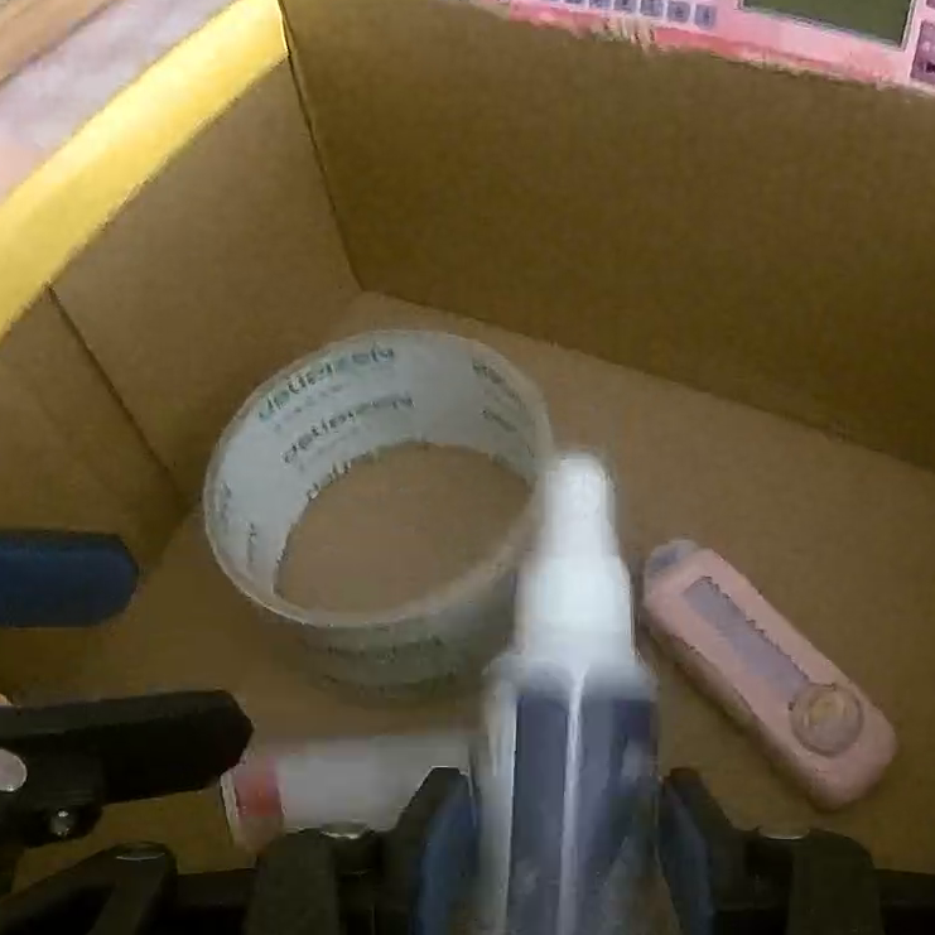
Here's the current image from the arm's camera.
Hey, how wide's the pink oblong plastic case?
2.5 cm
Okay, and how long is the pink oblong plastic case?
7.6 cm
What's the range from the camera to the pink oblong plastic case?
20.9 cm
